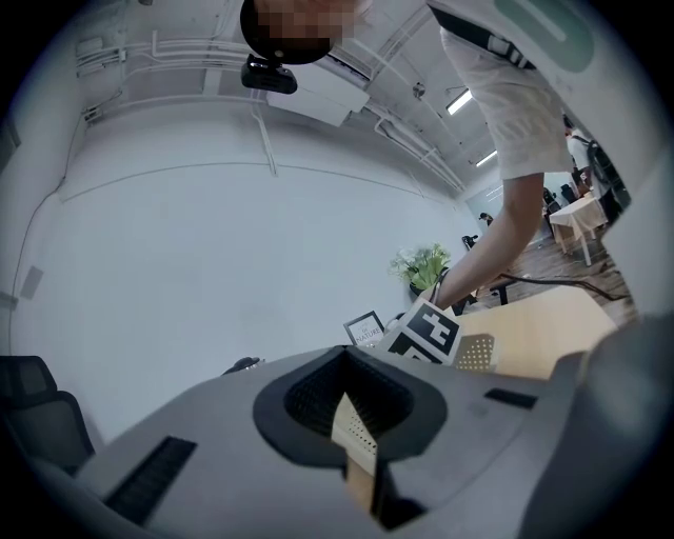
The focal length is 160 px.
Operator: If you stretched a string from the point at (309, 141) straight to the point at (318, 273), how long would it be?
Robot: Close to 1.481 metres.
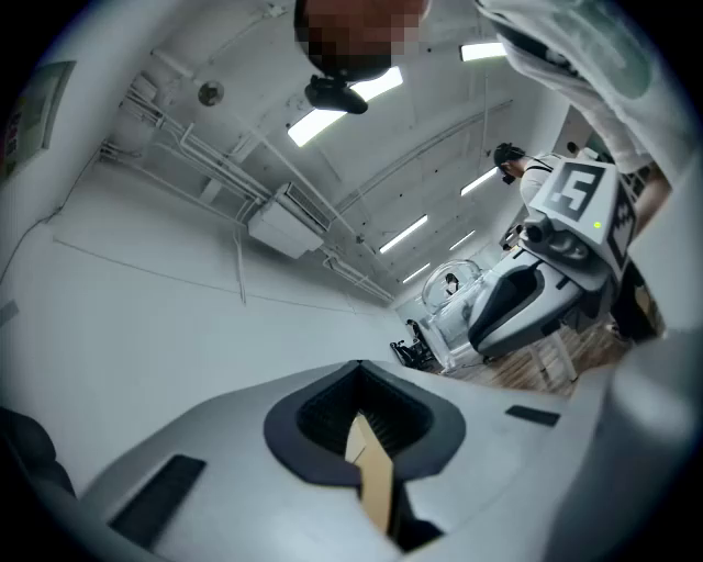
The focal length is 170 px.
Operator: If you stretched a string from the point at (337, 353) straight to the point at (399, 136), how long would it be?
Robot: Close to 3.359 metres.
